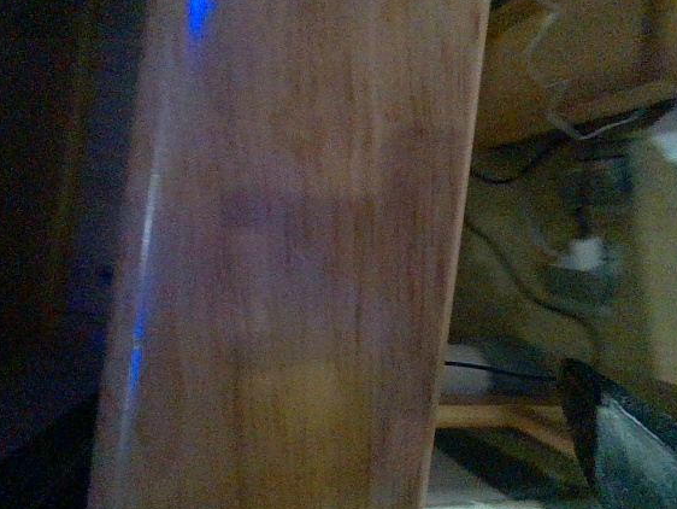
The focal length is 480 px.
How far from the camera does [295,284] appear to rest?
0.068 metres

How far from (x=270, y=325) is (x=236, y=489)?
2.4 centimetres

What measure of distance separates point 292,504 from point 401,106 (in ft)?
0.197

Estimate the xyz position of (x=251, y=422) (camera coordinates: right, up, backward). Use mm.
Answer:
(-12, -24, -66)

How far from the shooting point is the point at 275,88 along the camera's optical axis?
6.5cm

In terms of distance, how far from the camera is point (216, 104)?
0.208 ft

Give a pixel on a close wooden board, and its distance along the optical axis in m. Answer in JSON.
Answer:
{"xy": [300, 278], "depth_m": 0.068}

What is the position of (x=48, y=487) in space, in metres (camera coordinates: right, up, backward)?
(-0.039, -0.031, -0.062)

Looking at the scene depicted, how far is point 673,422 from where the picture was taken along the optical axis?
7.8 centimetres

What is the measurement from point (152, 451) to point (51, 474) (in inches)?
0.58

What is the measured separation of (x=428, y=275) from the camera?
2.91 inches

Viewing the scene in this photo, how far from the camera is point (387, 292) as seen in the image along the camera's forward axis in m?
0.072

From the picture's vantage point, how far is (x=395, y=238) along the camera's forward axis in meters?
0.072

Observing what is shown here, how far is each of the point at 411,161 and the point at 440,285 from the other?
0.063 ft

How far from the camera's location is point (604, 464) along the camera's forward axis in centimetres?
8.6
